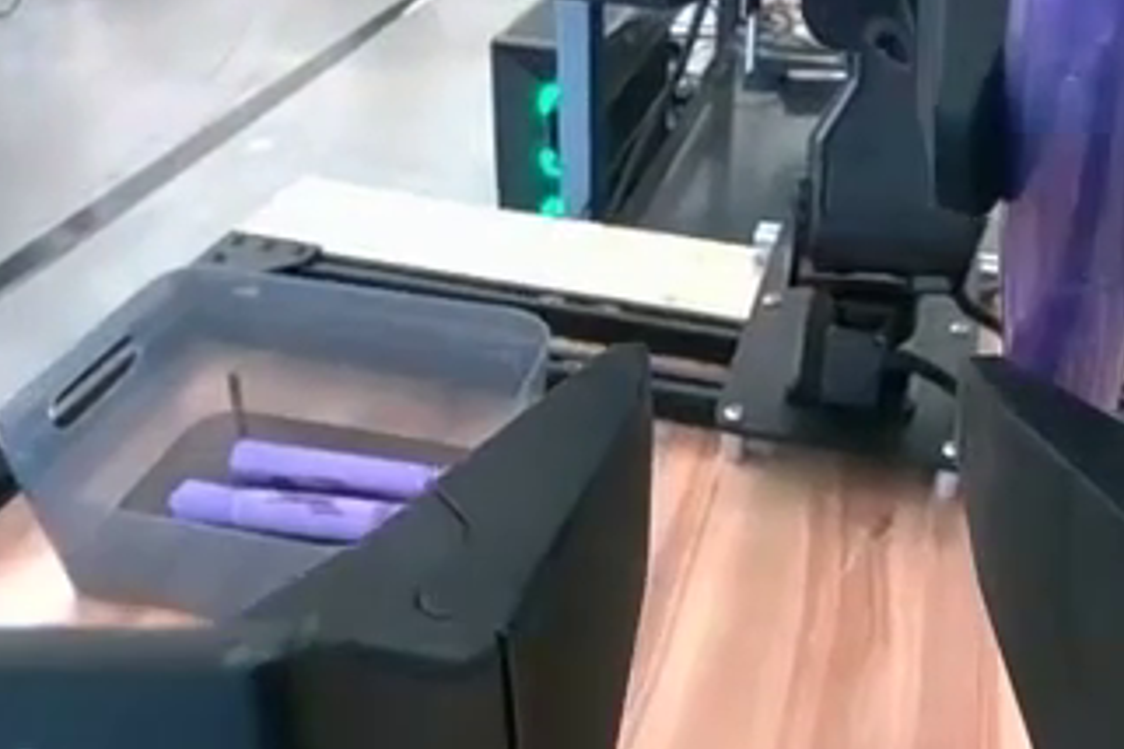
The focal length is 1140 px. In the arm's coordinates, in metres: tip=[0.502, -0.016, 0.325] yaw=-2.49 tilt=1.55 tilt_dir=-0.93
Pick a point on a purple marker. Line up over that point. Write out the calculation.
Purple marker: at (264, 502)
Going straight down, the gripper lands at: (831, 413)
Offset right in the picture ≈ -0.193 m
Offset up in the picture ≈ 0.316 m, ignoring height (the point only appears below the landing spot because of the viewpoint)
Picture right, in the arm's axes = (cos(yaw), sin(yaw)) = (cos(-2.49), sin(-2.49)) = (-0.795, -0.606)
Picture up, in the arm's axes = (-sin(yaw), cos(yaw)) = (0.606, -0.795)
Move = offset right · picture right + offset up · picture up = -0.193 · (-0.795, -0.606) + 0.316 · (0.606, -0.795) = (0.345, -0.134) m
New position = tip + move = (0.502, -0.016) + (0.345, -0.134) = (0.847, -0.150) m
Distance to move = √(0.345² + (-0.134)²) = 0.370 m
Lined up before the move (within 0.02 m)? 0.370 ≥ 0.02, so no
